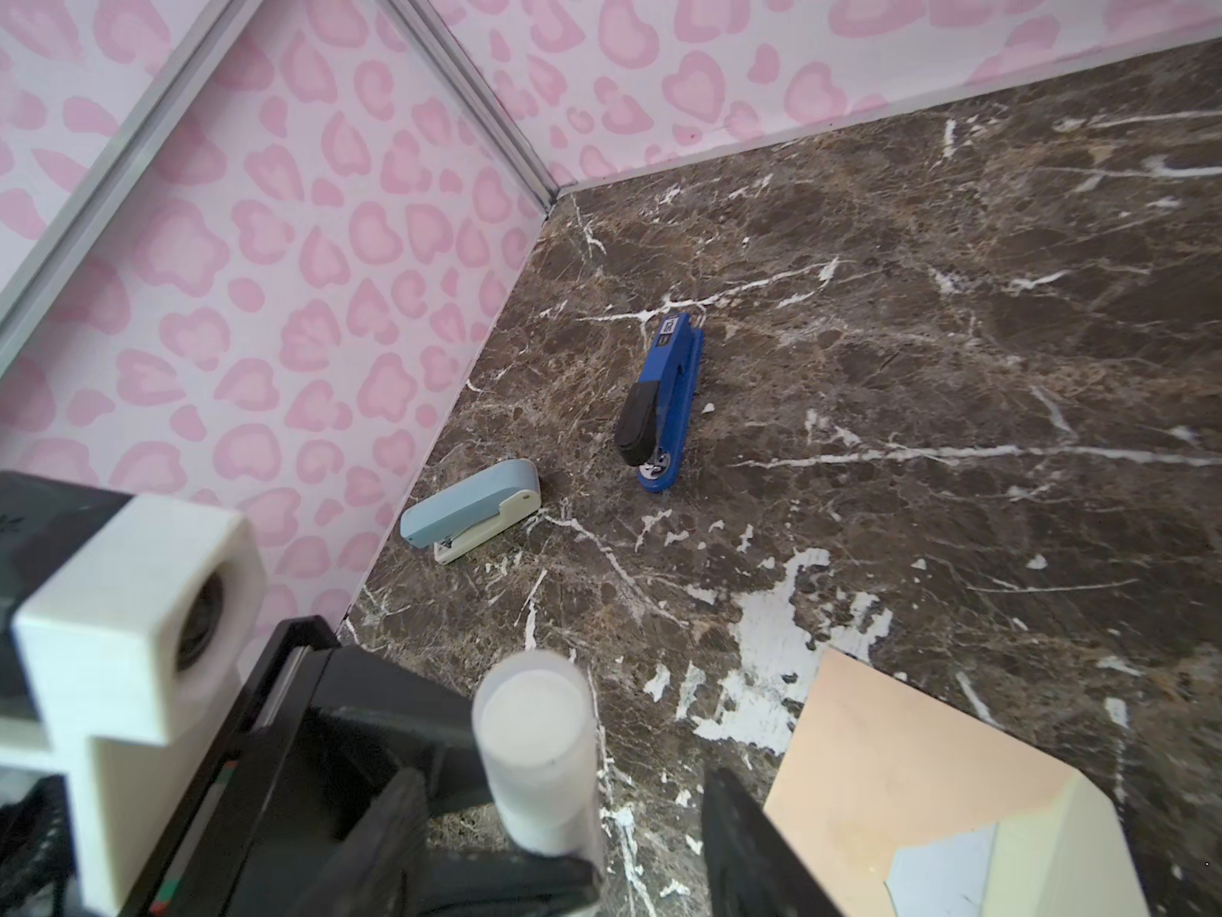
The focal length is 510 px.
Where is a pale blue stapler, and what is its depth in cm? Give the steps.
Position in the image: (484, 504)
Opposite edges: (411, 544), (538, 479)
Size in pixels = √((538 − 411)² + (544 − 479)²) = 143 px
Actual size ≈ 15.0 cm
Depth = focal length × actual size ÷ size in pixels = 510 × 15.0 ÷ 143 = 53.5 cm
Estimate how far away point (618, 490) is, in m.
0.47
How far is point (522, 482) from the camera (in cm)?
49.0
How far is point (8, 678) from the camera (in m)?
0.08
